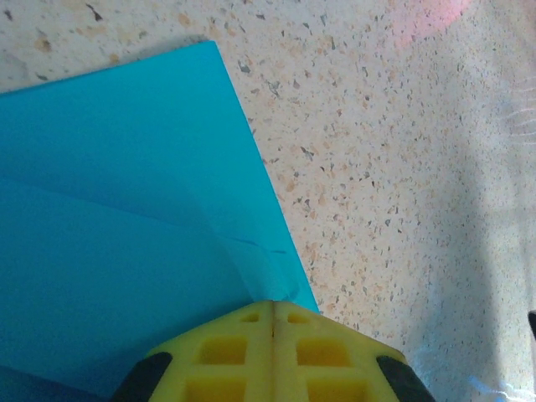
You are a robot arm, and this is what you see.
- What distance is the paper at pixel (x=126, y=243) from the robot's fingertips?
[A] 2.4 cm
[B] 4.6 cm
- B
